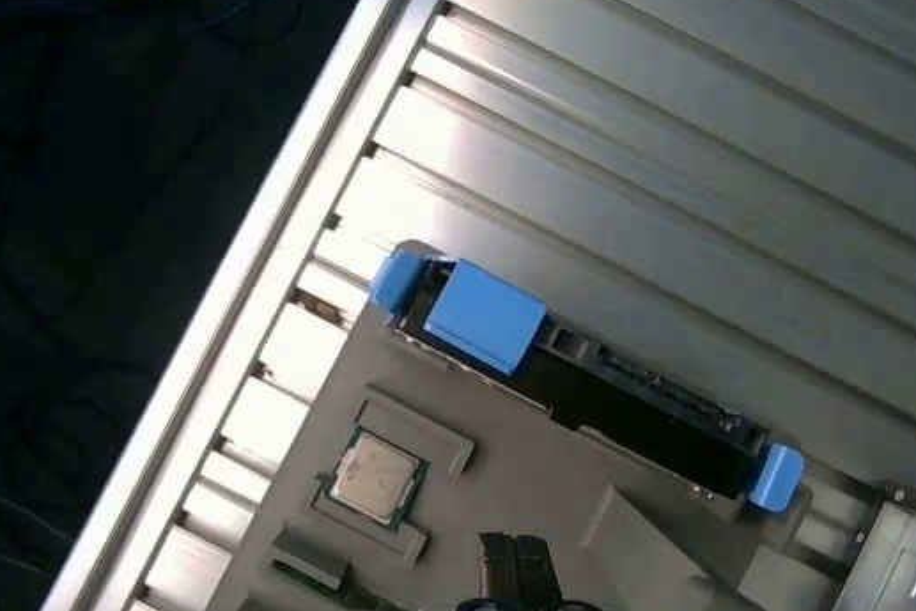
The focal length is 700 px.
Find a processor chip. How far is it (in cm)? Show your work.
Position in the image: (376, 477)
Edge pixels: (340, 460), (411, 497)
Span in the image = √((411 − 340)² + (497 − 460)²) = 80 px
Physical span ≈ 3.7 cm
Depth = focal length × physical span ÷ span in the image = 700 × 3.7 ÷ 80 = 32.4 cm
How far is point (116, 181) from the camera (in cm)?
117.3
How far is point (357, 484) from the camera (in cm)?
32.0
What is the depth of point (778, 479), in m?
0.17
